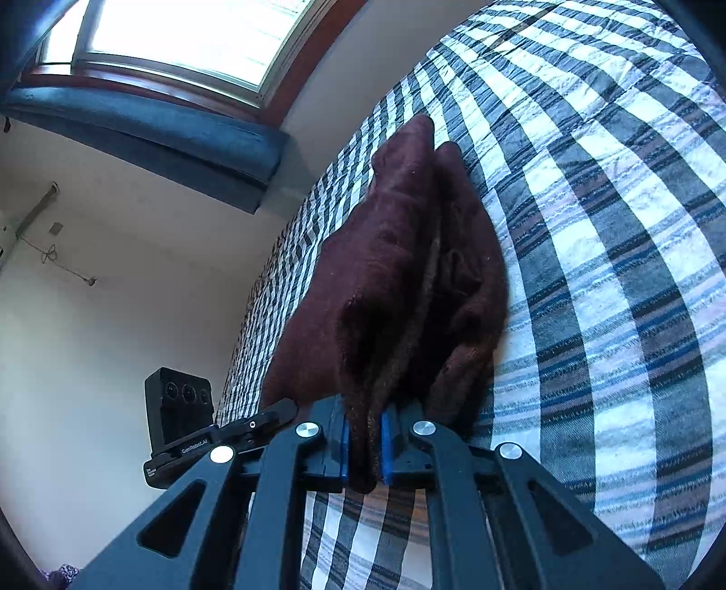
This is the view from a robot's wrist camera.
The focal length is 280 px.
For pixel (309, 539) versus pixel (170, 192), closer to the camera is pixel (309, 539).
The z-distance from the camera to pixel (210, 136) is 65.5 cm.
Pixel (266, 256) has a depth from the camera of 120.1 cm.
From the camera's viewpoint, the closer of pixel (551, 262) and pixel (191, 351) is pixel (551, 262).
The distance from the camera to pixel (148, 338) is 97.6 cm.
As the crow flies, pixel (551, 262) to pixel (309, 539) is 26.1 cm.
